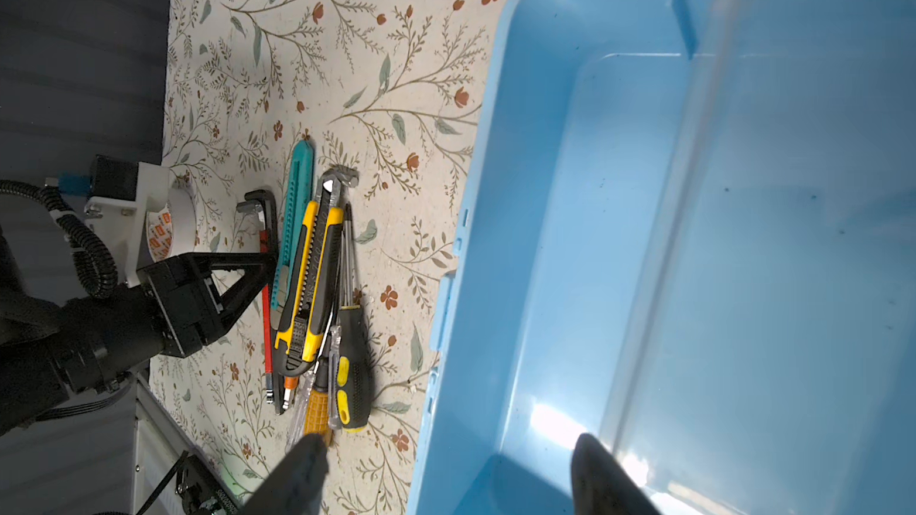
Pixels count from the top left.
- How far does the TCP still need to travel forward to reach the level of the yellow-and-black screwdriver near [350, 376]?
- In the pointing direction, the distance still to close between the jaws and the yellow-and-black screwdriver near [350, 376] is 151 mm.
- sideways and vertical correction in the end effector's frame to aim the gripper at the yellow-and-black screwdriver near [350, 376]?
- In the gripper's frame, pointing the fingers straight at the yellow-and-black screwdriver near [350, 376] calls for a shift of 69 mm left and 129 mm down.
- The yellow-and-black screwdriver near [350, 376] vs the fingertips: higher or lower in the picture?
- In the picture, the yellow-and-black screwdriver near [350, 376] appears higher than the fingertips.
